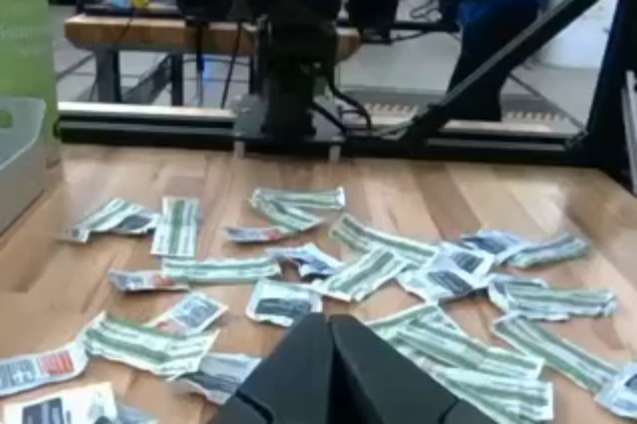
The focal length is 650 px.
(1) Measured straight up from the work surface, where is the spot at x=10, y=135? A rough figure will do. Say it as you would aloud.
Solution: five centimetres
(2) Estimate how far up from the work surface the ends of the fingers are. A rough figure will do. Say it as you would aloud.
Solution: seventeen centimetres
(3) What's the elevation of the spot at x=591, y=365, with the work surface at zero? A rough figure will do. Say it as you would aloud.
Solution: zero centimetres
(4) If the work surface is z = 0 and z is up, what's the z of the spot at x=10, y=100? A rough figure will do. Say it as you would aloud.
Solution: eight centimetres
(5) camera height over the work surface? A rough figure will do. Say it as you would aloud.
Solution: twenty-three centimetres
